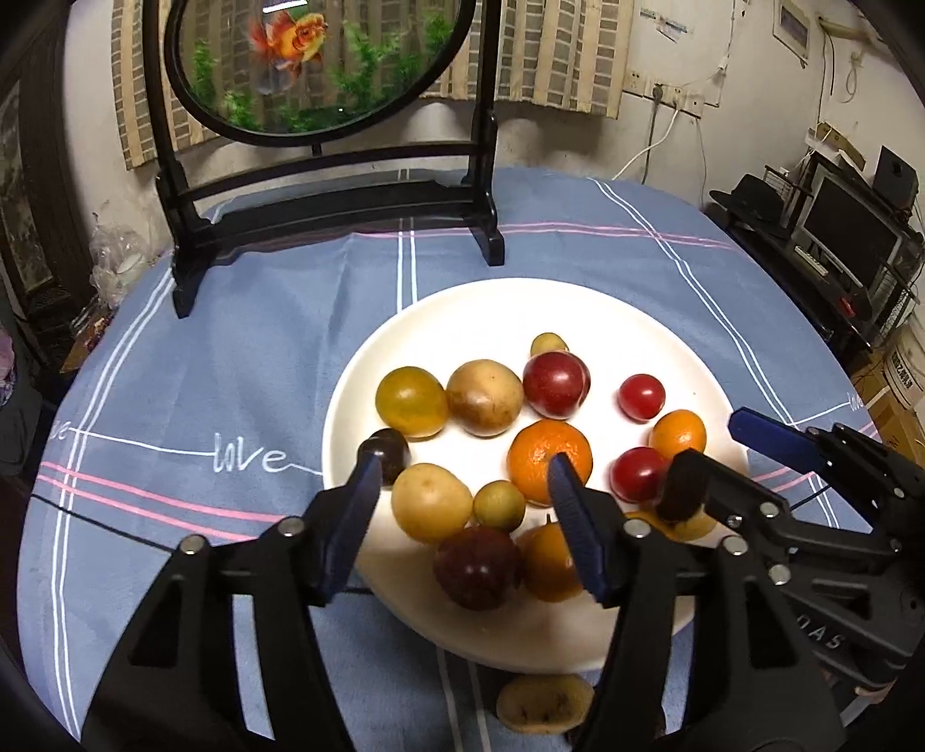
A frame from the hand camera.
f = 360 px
Measuring each object's horizontal distance from the right edge of the image, which is farther, the pale yellow fruit at (x=430, y=501) or the little red tomato at (x=639, y=395)?
the pale yellow fruit

If you pull the little red tomato at (x=639, y=395) toward the centre of the photo, on which side of it are you, left or right?
left

